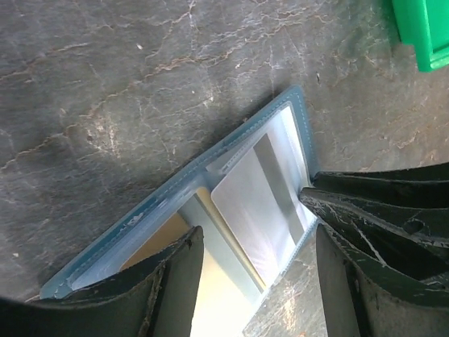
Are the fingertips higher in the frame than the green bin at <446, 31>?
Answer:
No.
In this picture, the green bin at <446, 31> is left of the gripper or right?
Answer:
right
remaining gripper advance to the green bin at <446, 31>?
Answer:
0.148 m more.
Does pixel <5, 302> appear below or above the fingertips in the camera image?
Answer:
Pixel <5, 302> appears below the fingertips in the camera image.
